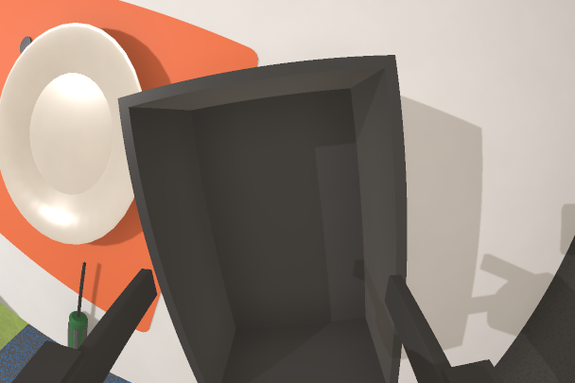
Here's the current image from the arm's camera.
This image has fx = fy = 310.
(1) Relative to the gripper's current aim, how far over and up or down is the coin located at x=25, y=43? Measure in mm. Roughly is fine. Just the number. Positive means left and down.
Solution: (+243, -157)
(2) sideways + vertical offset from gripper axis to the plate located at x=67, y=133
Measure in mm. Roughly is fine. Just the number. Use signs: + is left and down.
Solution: (+178, -62)
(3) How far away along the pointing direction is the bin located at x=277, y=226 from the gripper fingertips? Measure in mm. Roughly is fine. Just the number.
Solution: 102
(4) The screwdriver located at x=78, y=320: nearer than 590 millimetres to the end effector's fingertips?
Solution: yes
